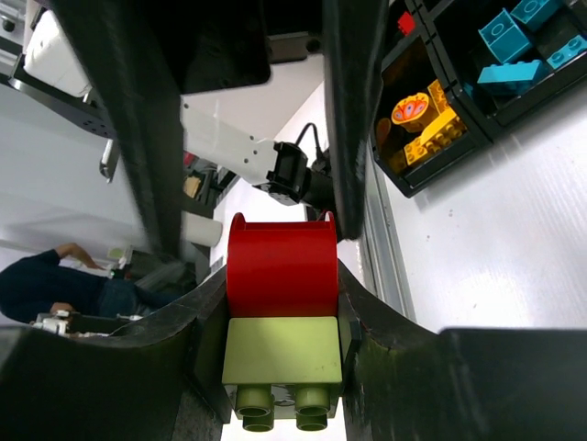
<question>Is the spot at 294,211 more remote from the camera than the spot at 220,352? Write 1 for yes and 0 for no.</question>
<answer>1</answer>
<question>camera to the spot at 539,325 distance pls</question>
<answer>32.2 cm</answer>
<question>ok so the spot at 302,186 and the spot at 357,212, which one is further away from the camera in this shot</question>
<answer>The spot at 302,186</answer>
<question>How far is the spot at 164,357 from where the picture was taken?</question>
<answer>6.0 cm</answer>
